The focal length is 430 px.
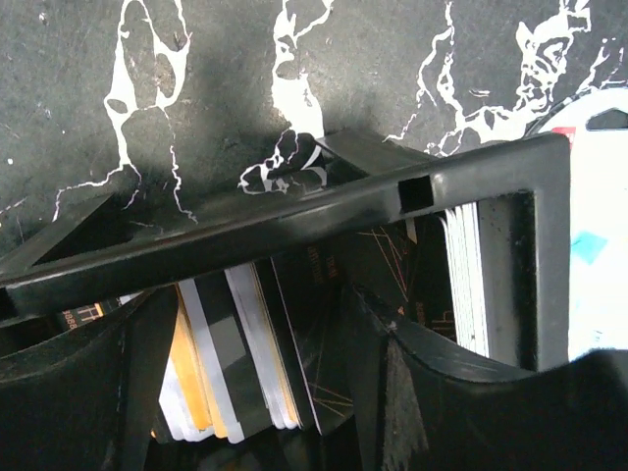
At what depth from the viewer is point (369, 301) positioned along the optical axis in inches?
4.60

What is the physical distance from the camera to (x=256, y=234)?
8.9cm

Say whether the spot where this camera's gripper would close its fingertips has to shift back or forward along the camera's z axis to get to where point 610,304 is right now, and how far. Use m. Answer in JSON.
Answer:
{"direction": "forward", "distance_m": 0.057}

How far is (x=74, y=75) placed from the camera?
0.138m

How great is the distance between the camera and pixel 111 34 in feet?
0.448

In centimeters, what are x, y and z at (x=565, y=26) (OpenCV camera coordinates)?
(9.2, -7.7, 16.5)

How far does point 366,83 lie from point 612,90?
99 millimetres

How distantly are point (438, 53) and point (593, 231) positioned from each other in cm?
10.4

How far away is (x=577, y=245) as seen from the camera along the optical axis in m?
0.191

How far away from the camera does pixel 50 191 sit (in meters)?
0.148

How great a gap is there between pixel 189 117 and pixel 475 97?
4.24 inches

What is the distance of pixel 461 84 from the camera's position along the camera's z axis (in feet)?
0.541

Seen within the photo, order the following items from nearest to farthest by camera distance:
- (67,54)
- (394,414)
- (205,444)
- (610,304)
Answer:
1. (394,414)
2. (67,54)
3. (205,444)
4. (610,304)

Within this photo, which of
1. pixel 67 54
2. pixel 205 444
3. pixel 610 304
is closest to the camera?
pixel 67 54

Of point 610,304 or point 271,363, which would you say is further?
point 610,304

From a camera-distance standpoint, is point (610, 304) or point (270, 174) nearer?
point (270, 174)

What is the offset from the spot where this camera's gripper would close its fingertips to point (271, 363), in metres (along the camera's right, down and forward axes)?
(0.005, 0.027, 0.006)

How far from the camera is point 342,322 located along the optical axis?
142 millimetres

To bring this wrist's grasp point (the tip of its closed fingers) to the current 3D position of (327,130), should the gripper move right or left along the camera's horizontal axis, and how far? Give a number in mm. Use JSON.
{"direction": "right", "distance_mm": 25}

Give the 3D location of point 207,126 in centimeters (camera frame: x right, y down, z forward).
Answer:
(-3.9, -4.0, 15.2)

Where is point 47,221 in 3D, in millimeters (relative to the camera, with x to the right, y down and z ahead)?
(-100, -5, 151)

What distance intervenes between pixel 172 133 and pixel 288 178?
0.149ft

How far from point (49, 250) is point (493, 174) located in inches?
4.15

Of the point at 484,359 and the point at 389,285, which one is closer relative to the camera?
the point at 484,359

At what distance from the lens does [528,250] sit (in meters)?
0.105

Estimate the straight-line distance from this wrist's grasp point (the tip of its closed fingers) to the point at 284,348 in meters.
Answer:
0.024

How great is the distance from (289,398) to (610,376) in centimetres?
13.9
